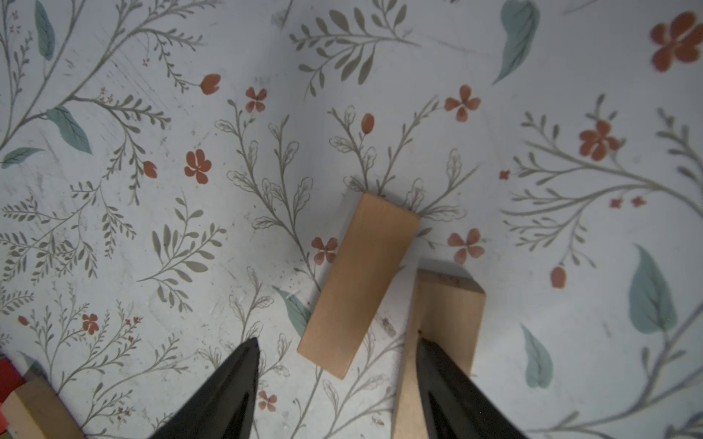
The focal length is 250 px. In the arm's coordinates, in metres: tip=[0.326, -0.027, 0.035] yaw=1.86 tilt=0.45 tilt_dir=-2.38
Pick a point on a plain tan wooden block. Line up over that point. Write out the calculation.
Plain tan wooden block: pixel (382, 229)
Going straight down, the gripper lands at: (348, 339)
Error right in the image: about 0.013 m
Error up in the image: about 0.045 m
Image right, in the arm's axes = (cos(yaw), sin(yaw)) = (cos(1.86), sin(1.86)) = (-0.285, 0.958)
Image up, in the arm's axes = (-sin(yaw), cos(yaw)) = (-0.958, -0.285)
Move = error right * image right + error up * image up = 0.013 * (-0.285, 0.958) + 0.045 * (-0.958, -0.285) = (-0.047, 0.000) m
New position = tip + move = (0.326, -0.027) + (-0.047, 0.000) = (0.279, -0.027) m
Distance to move = sqrt((-0.047)^2 + 0.000^2) = 0.047 m
Lined up already (within 0.02 m)? 0.047 >= 0.02, so no
